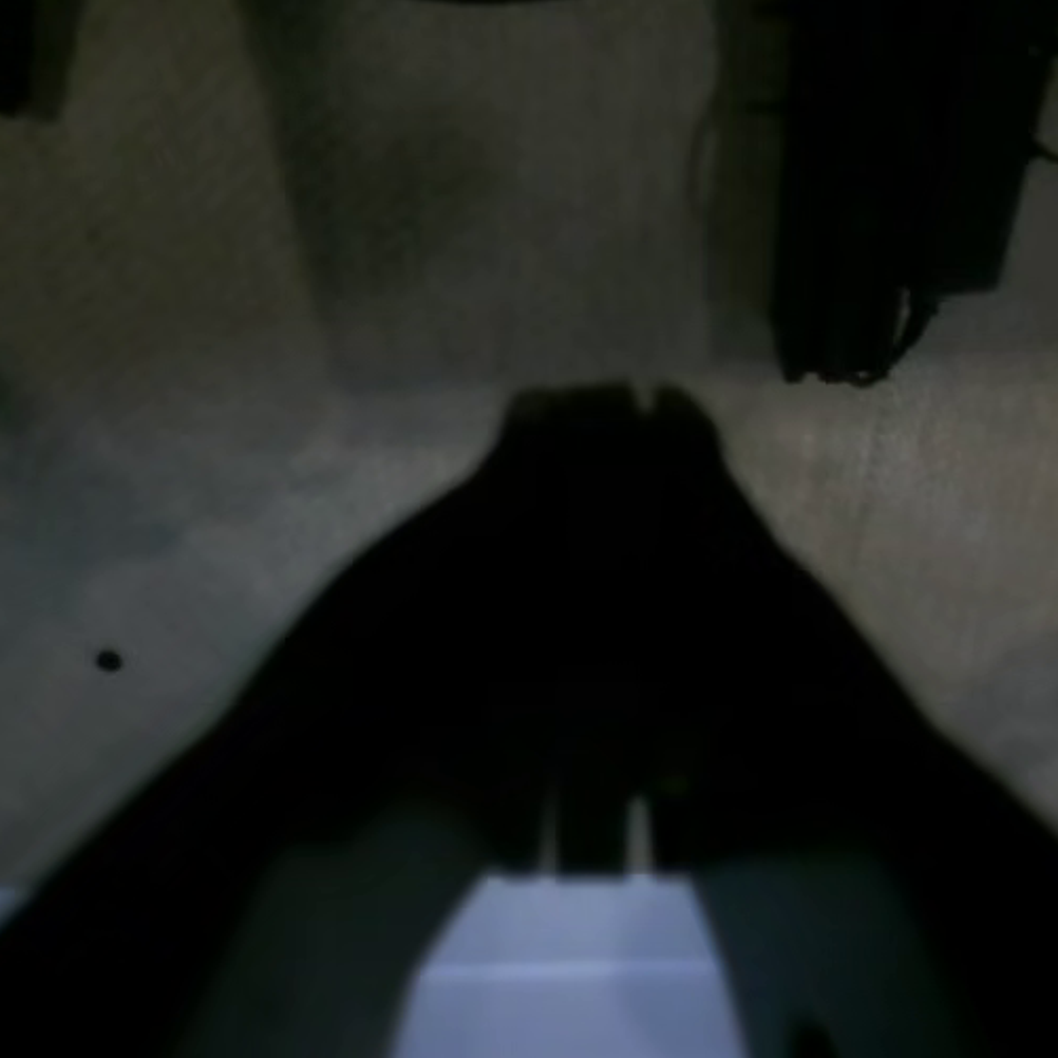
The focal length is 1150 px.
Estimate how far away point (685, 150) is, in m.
0.610
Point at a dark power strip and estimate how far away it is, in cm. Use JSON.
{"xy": [915, 74], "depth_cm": 52.8}
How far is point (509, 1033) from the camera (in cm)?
100.6
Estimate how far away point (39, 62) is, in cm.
57.7
